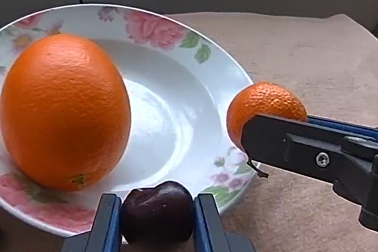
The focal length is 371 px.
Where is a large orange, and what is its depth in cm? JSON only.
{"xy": [64, 109], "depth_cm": 14.9}
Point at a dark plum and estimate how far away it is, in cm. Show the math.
Pixel: (156, 212)
Edges: (149, 187), (165, 250)
Apparent size = √((165 - 149)² + (250 - 187)²) = 65 px
True size ≈ 2.0 cm
Distance = focal length × true size / apparent size = 371 × 2.0 / 65 = 11.4 cm
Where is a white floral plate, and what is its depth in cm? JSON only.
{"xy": [164, 34], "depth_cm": 25.9}
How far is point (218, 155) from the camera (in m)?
0.199
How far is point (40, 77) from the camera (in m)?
0.151
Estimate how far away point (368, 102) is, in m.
0.301
